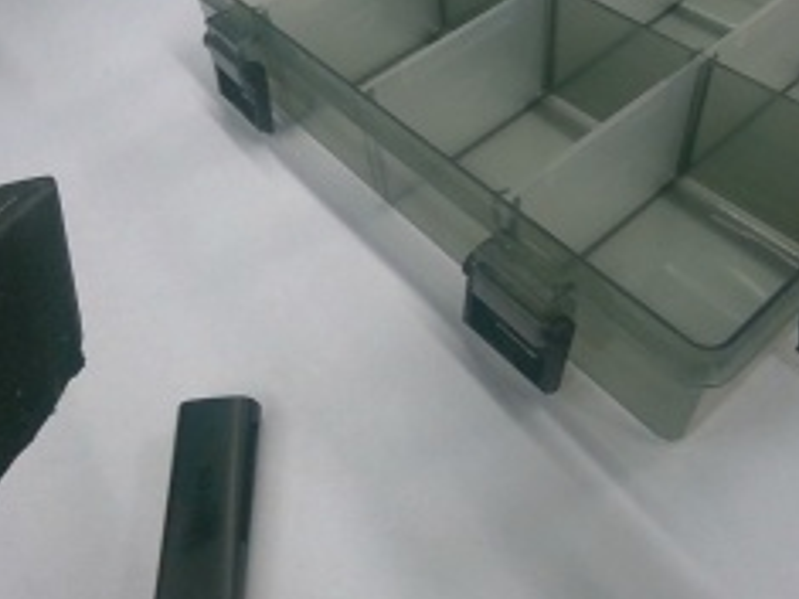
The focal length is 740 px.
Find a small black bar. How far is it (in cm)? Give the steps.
Pixel: (209, 508)
Edge pixels: (169, 506), (250, 513)
Span in pixels = sqrt((250 - 169)^2 + (513 - 506)^2) = 81 px
Physical span: about 1.7 cm
Distance = focal length * physical span / span in pixels = 740 * 1.7 / 81 = 15.5 cm
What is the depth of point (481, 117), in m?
0.21
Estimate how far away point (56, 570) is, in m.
0.15
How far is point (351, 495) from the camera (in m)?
0.15
